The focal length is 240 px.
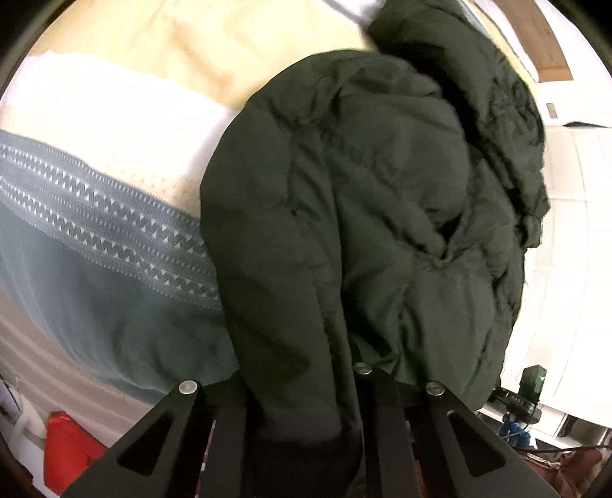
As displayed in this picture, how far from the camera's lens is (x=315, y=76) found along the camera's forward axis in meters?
0.118

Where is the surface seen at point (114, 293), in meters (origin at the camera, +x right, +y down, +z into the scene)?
(-0.124, 0.020, 0.110)

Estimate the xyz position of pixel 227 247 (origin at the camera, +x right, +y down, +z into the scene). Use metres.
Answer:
(-0.034, -0.006, 0.092)

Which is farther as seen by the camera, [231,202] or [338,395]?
[231,202]

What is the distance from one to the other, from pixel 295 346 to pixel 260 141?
0.096 meters

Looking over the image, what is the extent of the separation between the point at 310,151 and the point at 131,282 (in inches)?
5.29

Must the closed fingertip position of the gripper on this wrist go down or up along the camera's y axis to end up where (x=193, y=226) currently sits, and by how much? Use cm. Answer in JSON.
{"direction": "up", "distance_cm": 5.5}

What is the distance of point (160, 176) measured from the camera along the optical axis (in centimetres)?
11.4

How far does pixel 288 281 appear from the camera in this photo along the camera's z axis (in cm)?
8.8

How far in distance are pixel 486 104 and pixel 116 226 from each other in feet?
1.079

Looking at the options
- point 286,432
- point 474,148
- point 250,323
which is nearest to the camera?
point 286,432

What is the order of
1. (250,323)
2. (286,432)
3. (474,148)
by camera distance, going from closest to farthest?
(286,432), (250,323), (474,148)

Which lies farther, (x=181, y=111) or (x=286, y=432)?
(x=181, y=111)

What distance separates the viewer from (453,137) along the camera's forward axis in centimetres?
14.4

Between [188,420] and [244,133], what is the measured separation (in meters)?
0.124

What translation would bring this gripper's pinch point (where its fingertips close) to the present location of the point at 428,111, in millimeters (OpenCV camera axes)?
(86, -145, 3)

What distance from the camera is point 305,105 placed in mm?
120

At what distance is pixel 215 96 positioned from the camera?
0.120 m

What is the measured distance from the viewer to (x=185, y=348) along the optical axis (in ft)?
0.423

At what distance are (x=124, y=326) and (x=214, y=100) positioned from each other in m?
0.160

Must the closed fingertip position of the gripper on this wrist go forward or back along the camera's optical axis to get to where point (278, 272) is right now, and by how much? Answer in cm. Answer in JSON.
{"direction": "back", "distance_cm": 4.2}

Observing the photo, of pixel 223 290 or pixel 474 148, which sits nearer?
pixel 223 290

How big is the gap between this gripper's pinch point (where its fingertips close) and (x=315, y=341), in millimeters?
51

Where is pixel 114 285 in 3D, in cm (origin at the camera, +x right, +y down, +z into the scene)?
(-12.3, 1.5, 11.0)

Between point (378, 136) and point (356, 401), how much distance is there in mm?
141

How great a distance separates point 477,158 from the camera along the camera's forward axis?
0.570 ft

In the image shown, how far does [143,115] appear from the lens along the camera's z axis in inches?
4.01
